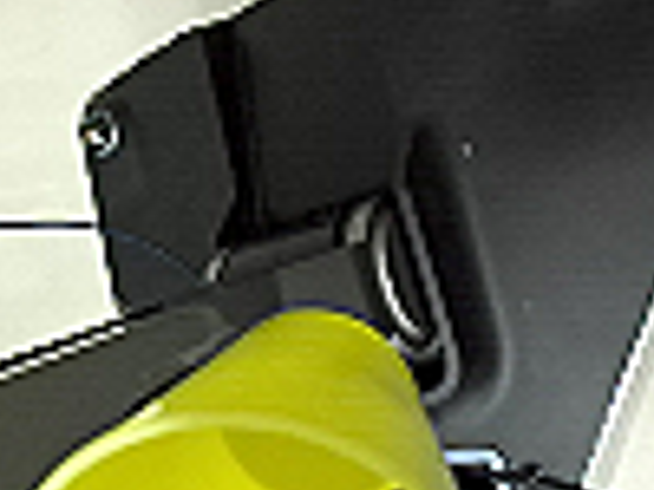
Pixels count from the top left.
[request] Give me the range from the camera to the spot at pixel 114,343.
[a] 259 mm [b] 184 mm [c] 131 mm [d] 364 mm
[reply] [a]
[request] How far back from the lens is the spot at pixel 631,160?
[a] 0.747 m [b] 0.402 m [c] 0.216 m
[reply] [b]
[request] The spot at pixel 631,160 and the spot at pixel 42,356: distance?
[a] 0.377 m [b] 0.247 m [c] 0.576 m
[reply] [a]
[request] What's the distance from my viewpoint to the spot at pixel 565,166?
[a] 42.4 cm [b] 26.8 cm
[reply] [a]
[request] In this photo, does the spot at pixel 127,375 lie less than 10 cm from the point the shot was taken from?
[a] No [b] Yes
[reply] [a]
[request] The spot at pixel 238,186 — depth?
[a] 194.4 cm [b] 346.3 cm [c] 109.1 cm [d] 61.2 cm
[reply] [d]
